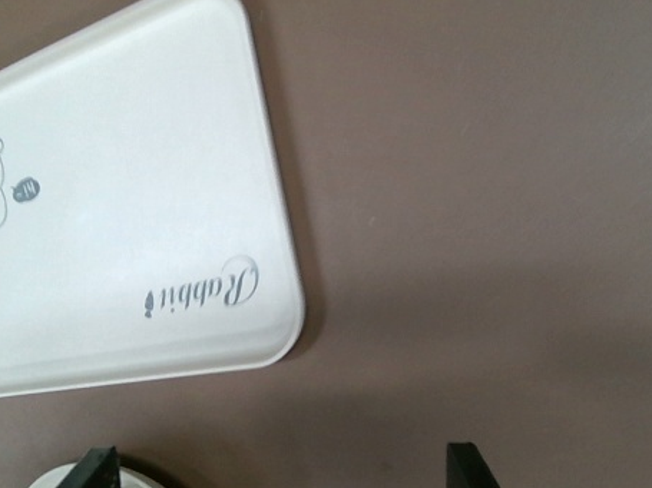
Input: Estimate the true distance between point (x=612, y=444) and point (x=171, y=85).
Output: around 294 millimetres
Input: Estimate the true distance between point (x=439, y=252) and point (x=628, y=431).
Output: around 115 millimetres
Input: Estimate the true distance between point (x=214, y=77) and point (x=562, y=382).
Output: around 239 millimetres
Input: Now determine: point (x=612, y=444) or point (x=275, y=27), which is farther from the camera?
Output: point (x=275, y=27)
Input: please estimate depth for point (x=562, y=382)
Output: around 252 millimetres
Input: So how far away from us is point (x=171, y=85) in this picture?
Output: around 322 millimetres
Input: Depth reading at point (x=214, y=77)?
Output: around 311 millimetres
